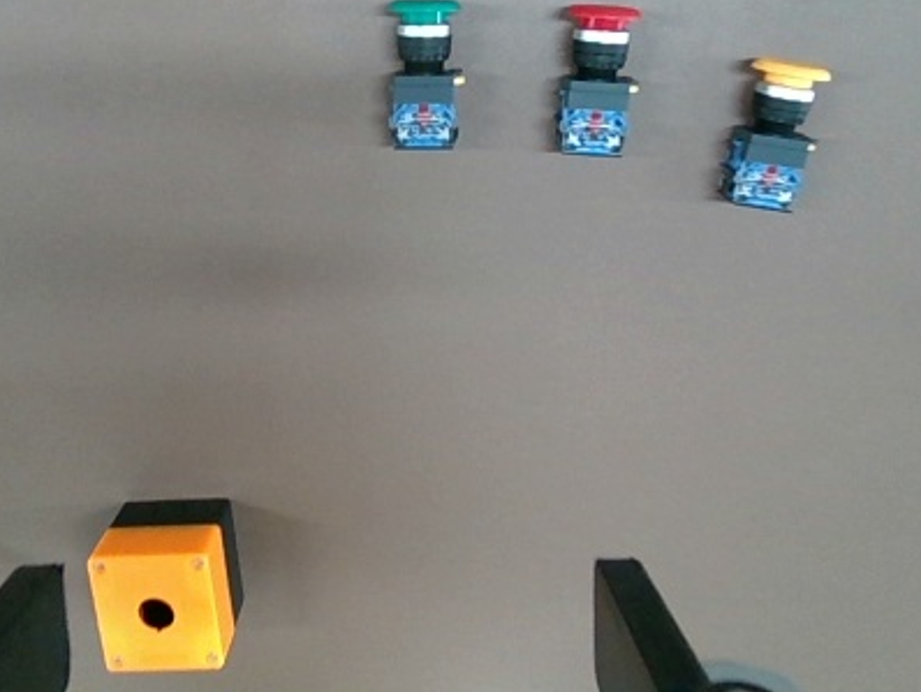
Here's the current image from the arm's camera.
The TCP, moving up or down in the tool frame to center on the green button at <426, 77>, needs to go 11.4 centimeters up.
The forward distance from the fingertips along the gripper's axis to the green button at <426, 77> is 32.1 centimeters.
To line up with the green button at <426, 77>, the gripper must shift right.
